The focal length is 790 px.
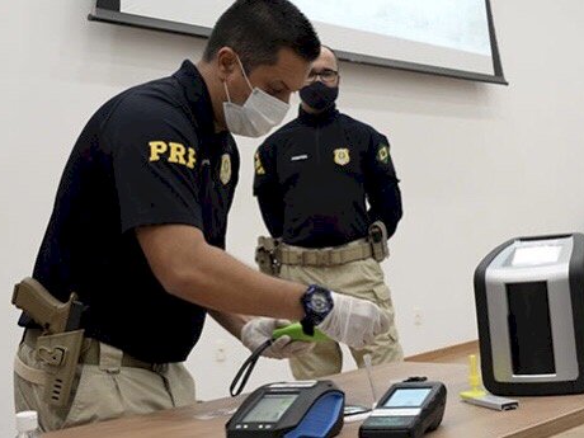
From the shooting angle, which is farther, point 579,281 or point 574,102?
point 574,102

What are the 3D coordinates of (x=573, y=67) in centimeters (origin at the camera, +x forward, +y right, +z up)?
(681, 241, 130)

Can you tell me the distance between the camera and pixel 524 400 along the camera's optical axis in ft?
4.08

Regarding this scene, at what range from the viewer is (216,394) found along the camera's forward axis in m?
3.83

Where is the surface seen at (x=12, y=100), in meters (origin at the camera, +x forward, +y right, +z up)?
(3.24, -1.14, 0.48)

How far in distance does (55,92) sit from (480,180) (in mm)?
3297

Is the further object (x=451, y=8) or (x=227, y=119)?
(x=451, y=8)

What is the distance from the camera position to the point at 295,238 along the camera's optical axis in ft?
8.96

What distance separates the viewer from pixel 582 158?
22.3 feet

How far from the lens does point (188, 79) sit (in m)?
1.43

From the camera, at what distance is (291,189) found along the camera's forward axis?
2.75 metres

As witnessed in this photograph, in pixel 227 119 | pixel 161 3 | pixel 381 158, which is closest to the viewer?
pixel 227 119

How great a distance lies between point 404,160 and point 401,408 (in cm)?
405

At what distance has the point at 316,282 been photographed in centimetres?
268

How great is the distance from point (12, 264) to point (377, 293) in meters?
1.51

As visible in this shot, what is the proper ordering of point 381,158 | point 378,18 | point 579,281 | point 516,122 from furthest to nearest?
point 516,122
point 378,18
point 381,158
point 579,281

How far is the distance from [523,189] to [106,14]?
12.4 ft

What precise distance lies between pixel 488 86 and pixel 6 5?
3.64 metres

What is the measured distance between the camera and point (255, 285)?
1202 mm

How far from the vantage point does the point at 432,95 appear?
5271 millimetres

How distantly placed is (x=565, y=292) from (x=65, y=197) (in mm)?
839

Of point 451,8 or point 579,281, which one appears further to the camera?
point 451,8

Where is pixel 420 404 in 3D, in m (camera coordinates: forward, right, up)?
(1.05, 0.17, -0.25)
